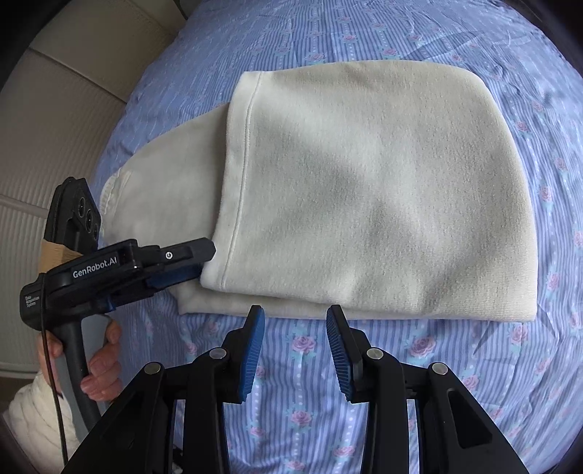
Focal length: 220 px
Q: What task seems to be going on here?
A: Someone seems to be folding or arranging a beige cloth item on a blue patterned sheet using a hand-held gripper.
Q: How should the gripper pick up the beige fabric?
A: Pinch an edge of the fabric gently between the fingers and lift slowly so it doesn't bunch up or drag the sheet beneath it.
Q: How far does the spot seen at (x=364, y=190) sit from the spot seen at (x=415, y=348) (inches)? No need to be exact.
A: I get 5 inches.
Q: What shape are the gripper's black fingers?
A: Long and tapered, narrowing towards the tips
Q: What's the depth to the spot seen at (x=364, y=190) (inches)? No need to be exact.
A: I'd estimate 6 inches.
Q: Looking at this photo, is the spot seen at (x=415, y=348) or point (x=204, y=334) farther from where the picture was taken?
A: Point (x=204, y=334) is further away.
